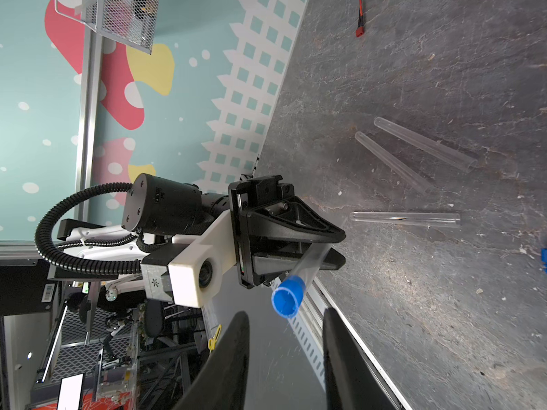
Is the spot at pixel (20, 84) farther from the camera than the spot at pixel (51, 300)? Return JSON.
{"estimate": false}

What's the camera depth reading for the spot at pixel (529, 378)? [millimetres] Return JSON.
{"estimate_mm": 200}

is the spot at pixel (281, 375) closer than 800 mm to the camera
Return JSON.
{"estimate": true}

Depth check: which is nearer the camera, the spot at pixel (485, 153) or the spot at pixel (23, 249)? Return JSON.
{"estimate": "spot at pixel (485, 153)"}

